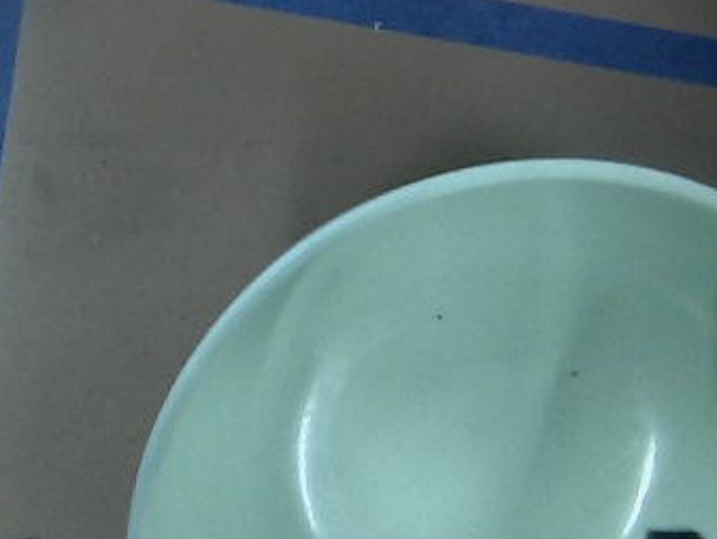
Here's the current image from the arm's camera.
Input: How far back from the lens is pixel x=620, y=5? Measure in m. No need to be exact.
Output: I'd say 0.21 metres.
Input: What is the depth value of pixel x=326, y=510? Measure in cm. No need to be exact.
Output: Close to 22 centimetres.
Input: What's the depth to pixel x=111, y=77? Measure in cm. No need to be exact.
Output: It's about 20 centimetres away.
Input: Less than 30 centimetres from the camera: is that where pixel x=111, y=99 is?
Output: Yes.
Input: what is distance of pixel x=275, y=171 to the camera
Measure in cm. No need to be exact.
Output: The depth is 21 centimetres.
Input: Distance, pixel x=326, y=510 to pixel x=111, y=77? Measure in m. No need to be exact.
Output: My estimate is 0.10 metres.
